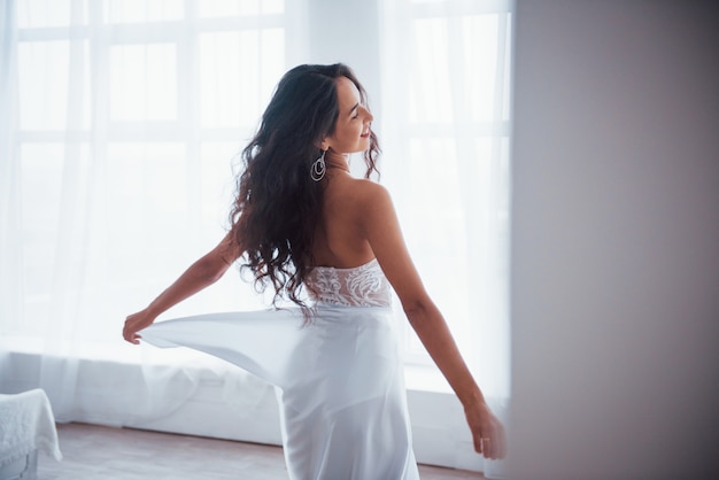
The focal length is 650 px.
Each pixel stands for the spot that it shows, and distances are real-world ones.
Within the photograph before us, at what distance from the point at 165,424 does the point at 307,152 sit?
2635 mm

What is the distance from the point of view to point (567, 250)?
2930mm

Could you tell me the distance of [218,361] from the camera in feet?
11.8

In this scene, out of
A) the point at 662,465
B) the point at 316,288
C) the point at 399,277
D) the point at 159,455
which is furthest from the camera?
the point at 159,455

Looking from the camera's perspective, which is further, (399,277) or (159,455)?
(159,455)

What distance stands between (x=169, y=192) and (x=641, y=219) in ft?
8.07

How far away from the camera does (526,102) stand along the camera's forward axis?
9.66 ft

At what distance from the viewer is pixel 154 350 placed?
12.2ft

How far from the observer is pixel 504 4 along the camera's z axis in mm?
2924

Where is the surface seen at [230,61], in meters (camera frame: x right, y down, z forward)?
(-0.69, -0.96, 3.52)

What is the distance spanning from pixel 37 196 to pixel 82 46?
97 centimetres

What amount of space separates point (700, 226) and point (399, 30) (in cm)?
162

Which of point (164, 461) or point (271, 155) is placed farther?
point (164, 461)

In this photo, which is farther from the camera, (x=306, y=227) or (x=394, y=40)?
(x=394, y=40)

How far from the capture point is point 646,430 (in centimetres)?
286

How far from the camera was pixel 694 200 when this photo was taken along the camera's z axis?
9.09ft

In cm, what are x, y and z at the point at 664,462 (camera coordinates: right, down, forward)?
(133, 97, 285)

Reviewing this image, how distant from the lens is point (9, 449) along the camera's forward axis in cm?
261

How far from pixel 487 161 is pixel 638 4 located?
2.97 ft

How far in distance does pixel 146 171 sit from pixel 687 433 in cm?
305

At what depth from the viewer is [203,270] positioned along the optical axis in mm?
1869

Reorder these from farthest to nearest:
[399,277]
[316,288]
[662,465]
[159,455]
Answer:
[159,455], [662,465], [316,288], [399,277]

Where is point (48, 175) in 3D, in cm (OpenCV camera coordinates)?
(-192, -40, 404)
